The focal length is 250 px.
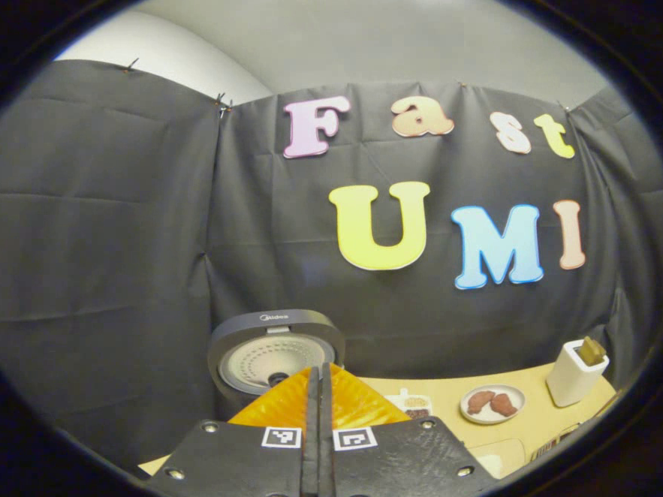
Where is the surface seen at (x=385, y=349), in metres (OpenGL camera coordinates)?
(0.202, -0.420, -0.796)

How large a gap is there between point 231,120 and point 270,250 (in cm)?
80.1

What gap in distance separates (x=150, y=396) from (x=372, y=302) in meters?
0.930

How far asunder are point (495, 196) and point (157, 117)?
1428 mm

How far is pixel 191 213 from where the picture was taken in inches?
33.54

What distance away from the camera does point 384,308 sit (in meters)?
0.802

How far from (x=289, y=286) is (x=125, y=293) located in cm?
61.1

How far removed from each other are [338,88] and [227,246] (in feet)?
3.083

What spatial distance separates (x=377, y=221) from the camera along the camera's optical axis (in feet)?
2.702

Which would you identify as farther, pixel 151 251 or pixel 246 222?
pixel 246 222

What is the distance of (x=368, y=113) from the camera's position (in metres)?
0.831

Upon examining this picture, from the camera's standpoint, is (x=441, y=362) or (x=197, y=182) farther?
(x=197, y=182)

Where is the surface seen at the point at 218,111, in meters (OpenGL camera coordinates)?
(-0.605, 0.859, -1.006)

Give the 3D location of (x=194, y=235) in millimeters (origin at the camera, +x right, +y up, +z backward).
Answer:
(-551, 62, -857)

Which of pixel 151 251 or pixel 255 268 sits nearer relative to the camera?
pixel 151 251

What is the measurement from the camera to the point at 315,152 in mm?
882

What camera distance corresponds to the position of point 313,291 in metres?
0.856

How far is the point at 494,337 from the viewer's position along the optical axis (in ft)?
2.316

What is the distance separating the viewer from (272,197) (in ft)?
2.989

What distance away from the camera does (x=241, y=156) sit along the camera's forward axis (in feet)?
3.124

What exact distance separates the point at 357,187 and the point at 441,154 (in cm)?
36.4
